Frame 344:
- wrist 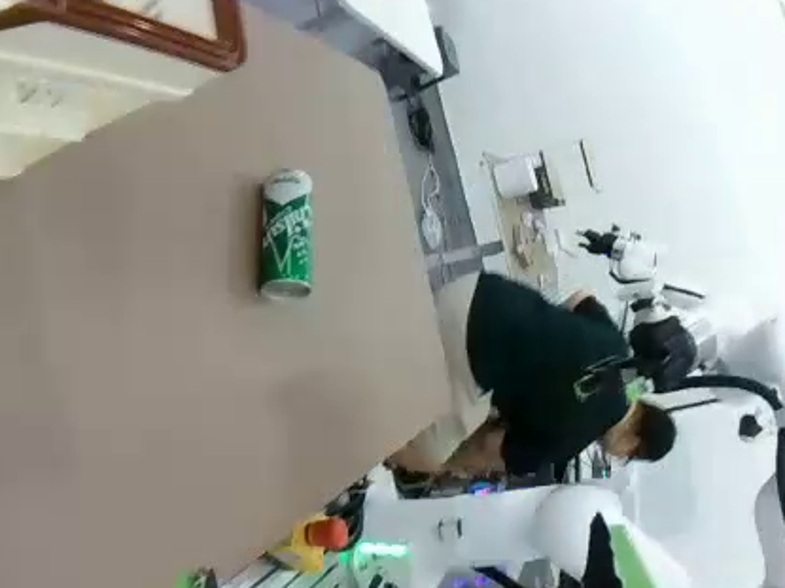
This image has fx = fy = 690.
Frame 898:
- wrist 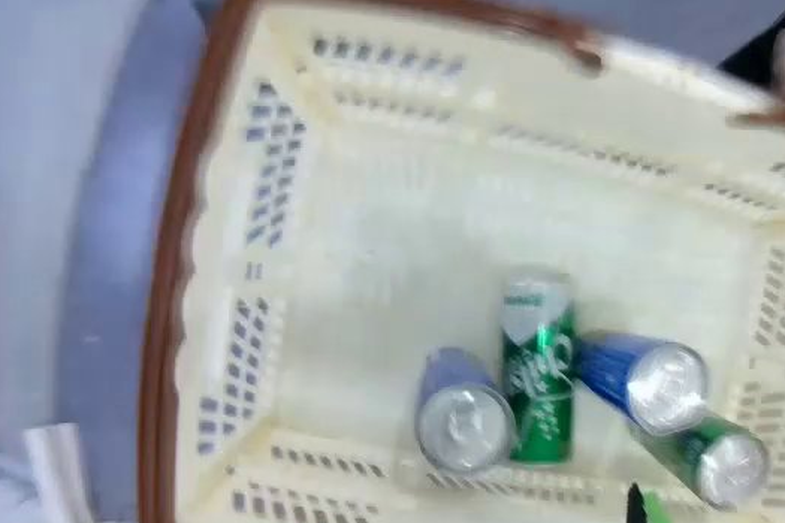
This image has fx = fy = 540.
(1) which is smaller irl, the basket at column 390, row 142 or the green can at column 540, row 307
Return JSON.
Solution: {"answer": "green can"}
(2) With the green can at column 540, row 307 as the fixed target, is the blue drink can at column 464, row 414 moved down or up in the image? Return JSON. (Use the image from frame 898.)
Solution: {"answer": "up"}
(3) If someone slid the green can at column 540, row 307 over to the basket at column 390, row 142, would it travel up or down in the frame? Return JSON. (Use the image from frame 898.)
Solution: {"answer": "up"}
